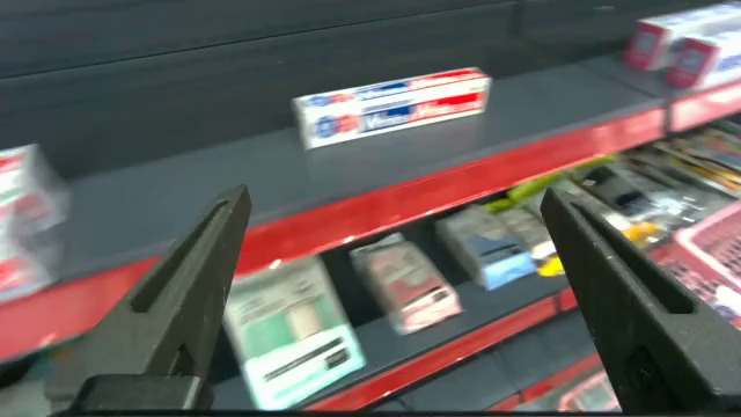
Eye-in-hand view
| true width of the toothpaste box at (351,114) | 0.049m |
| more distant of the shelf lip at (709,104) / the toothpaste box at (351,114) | the shelf lip |
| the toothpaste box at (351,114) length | 0.207m |
